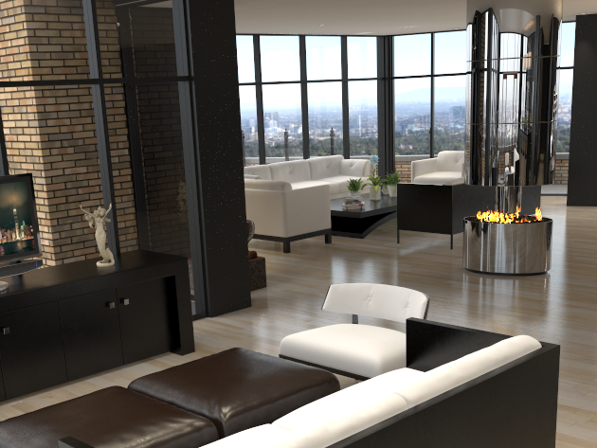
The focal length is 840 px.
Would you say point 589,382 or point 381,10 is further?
point 381,10

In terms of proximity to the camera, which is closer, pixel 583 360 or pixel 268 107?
pixel 583 360

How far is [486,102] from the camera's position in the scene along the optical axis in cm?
834

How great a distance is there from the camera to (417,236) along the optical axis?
11.0 meters

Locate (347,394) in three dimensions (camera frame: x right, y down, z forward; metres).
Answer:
(0.23, 0.79, 3.83)

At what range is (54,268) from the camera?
5.99m

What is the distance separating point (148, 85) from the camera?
22.4ft

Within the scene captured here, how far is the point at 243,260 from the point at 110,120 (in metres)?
1.76

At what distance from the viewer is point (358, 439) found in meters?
2.73

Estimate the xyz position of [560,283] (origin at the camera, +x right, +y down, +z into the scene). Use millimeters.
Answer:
(2491, 574, 8057)

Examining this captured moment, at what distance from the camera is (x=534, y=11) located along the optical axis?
8.06 metres

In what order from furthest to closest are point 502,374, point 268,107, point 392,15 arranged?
point 268,107, point 392,15, point 502,374

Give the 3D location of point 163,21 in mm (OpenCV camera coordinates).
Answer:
(-1078, -1596, 6888)

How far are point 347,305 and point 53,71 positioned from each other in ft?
9.12

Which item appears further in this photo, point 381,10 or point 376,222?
point 376,222

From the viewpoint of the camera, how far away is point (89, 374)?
18.9 ft

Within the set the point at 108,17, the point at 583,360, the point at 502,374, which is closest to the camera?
the point at 502,374

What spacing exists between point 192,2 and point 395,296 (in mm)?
3159

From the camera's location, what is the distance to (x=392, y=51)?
15.1m

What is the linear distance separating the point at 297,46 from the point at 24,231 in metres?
8.65

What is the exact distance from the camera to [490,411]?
3.32 meters

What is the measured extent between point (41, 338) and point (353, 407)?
3205 millimetres

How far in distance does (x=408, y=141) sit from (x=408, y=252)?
559 cm
